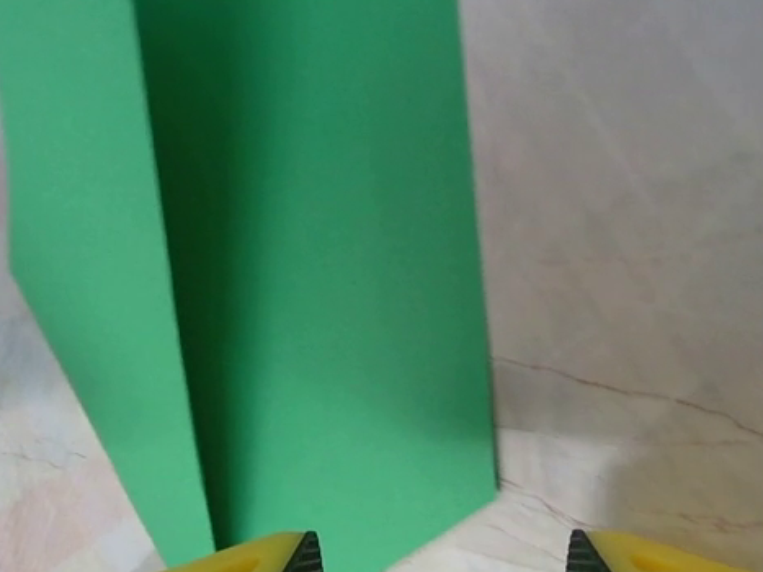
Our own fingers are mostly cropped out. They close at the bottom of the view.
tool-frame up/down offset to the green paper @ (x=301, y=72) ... Up 64 millimetres
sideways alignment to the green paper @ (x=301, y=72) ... Left 21 millimetres
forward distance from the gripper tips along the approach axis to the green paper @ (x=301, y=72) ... 32 millimetres
